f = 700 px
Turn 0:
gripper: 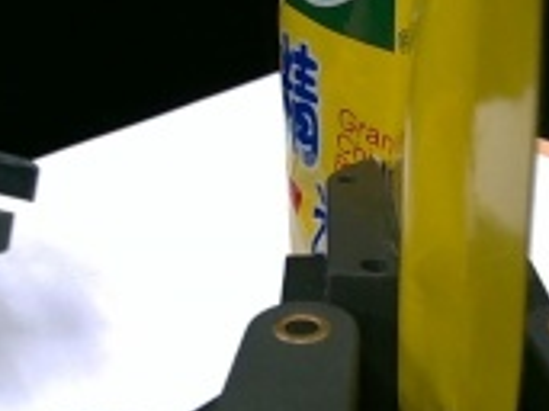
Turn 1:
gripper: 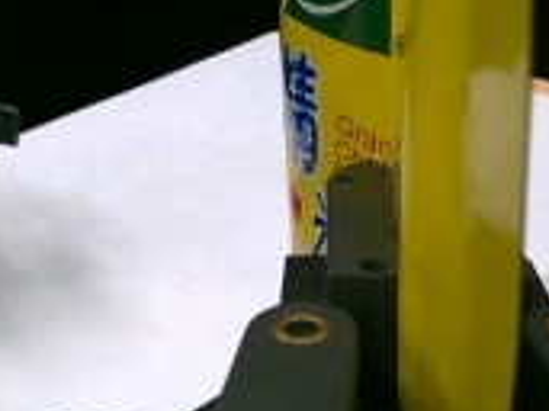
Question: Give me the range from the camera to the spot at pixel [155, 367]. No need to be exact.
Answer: Depth: 37 centimetres.

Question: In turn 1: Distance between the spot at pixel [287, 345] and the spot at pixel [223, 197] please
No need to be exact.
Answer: Estimated: 43 centimetres.

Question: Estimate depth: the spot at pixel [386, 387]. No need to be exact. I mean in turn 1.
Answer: It's about 8 centimetres away.

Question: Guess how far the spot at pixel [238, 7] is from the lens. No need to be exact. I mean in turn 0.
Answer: 140 centimetres.

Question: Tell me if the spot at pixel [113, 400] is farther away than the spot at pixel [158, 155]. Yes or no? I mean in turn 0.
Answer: no

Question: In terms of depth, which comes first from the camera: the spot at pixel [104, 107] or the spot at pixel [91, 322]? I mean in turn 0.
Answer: Closer: the spot at pixel [91, 322]

